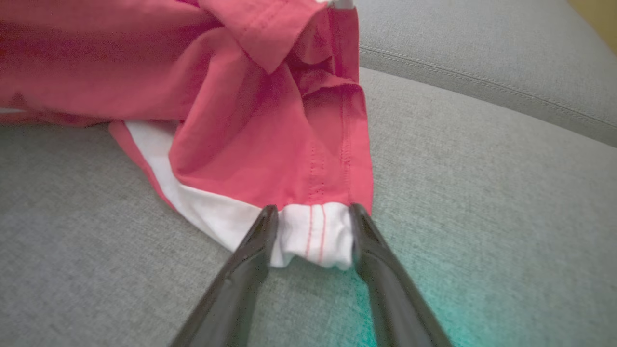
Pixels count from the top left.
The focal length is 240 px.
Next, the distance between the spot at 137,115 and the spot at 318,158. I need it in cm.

Approximately 9.1 cm

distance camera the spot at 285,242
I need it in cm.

Approximately 9.7 cm

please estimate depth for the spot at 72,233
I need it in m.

Approximately 0.100 m

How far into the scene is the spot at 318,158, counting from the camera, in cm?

Approximately 11.7 cm

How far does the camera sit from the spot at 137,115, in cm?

Approximately 11.5 cm

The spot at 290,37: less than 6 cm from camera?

No

